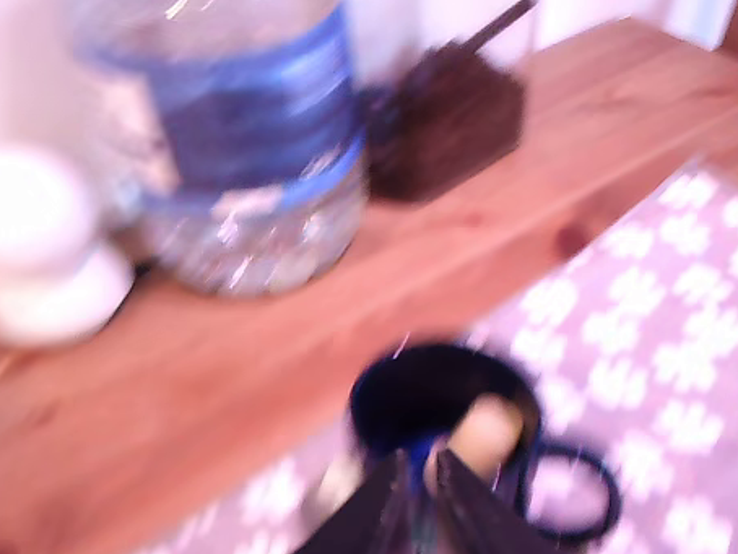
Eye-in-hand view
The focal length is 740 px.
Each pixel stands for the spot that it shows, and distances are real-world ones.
The straight-line distance between the point at [34, 17] and the point at [587, 228] is 374 millimeters.
In camera coordinates, the point at [386, 225] has a depth of 535 millimeters.
Between the point at [667, 359] and the point at [540, 268], the one lying at greater depth is the point at [540, 268].
Measured from the camera, the point at [34, 17] is 441 millimeters away.
The distance from the camera to the point at [220, 322] comes out to 472 millimeters.
The point at [234, 192] sits 422 millimeters from the camera.
